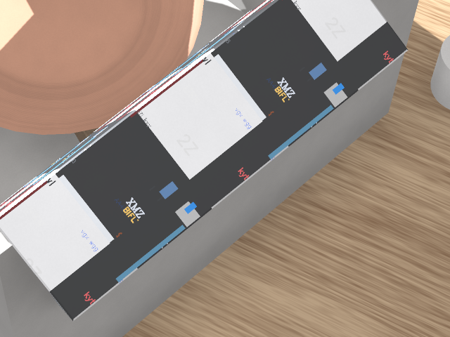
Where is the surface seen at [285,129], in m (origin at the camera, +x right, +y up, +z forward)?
(0.027, 0.018, 0.531)

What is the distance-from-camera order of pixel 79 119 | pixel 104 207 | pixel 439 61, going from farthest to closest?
pixel 439 61 → pixel 79 119 → pixel 104 207

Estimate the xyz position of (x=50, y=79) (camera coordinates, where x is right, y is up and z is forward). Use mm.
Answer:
(-108, 55, 733)

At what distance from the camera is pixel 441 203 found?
73.2cm

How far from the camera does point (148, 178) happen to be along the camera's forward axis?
51.8 cm

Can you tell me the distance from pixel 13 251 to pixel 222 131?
10.5 cm

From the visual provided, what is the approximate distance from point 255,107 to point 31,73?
246mm

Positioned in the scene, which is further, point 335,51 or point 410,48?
point 410,48

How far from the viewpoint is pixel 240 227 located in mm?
701

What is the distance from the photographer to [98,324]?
632 mm

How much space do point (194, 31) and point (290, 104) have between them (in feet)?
0.699

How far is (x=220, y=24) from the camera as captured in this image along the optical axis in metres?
0.801

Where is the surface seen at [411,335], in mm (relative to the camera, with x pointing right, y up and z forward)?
(107, -96, 679)

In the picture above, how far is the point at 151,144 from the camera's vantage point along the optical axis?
0.518 metres

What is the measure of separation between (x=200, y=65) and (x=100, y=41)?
232 mm

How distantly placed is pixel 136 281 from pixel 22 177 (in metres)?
0.130

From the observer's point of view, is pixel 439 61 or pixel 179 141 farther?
pixel 439 61

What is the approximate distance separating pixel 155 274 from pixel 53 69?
0.537ft

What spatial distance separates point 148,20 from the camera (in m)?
0.747

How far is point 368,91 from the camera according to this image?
0.716 m

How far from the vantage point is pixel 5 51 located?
0.737 m

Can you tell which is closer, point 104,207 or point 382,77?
point 104,207

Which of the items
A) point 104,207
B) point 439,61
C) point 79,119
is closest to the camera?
point 104,207
